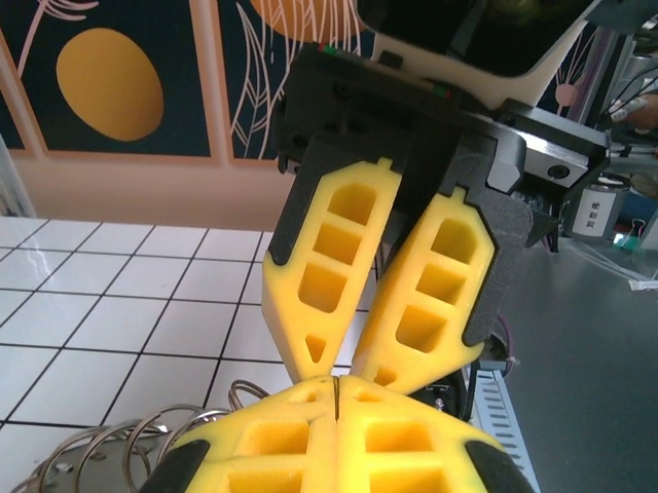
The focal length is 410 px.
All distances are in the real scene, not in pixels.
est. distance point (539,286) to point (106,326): 62.8 cm
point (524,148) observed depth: 11.5 cm
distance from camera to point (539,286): 62.5 cm
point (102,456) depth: 38.5 cm
